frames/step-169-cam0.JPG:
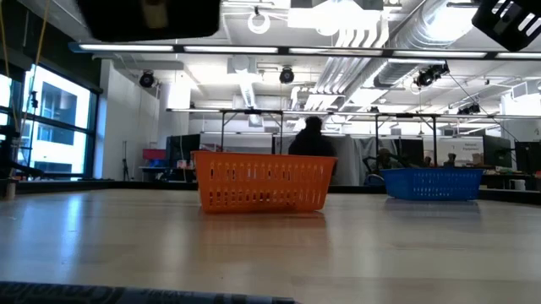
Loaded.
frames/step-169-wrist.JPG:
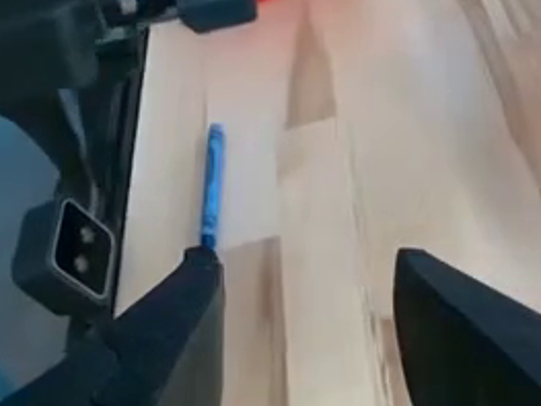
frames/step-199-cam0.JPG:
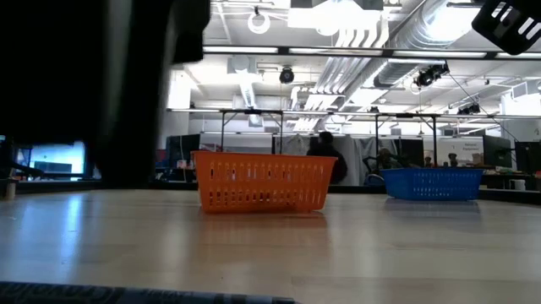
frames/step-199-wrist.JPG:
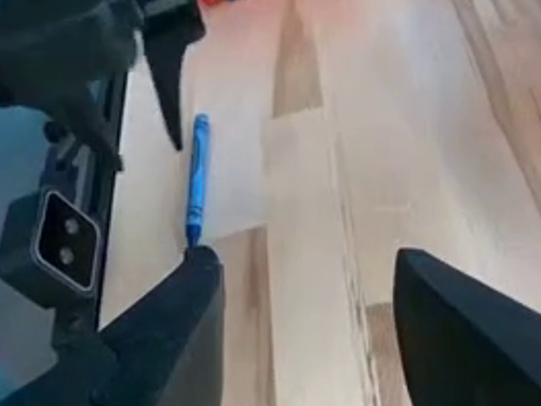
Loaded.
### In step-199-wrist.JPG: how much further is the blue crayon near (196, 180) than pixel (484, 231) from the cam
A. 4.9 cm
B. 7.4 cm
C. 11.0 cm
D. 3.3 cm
B

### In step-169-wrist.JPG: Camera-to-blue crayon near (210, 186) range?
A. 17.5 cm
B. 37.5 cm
B

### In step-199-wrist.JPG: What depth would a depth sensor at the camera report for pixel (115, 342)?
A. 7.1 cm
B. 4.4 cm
A

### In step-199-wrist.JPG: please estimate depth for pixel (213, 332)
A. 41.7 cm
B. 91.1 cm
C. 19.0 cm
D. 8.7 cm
D

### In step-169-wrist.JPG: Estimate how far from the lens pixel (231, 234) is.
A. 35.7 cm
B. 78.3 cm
A

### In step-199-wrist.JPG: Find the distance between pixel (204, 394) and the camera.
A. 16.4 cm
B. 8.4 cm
B

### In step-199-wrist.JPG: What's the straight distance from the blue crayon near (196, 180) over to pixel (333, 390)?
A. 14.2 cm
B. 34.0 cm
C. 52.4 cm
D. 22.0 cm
A

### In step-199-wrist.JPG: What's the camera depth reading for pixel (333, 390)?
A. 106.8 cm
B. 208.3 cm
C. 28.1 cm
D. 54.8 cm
C

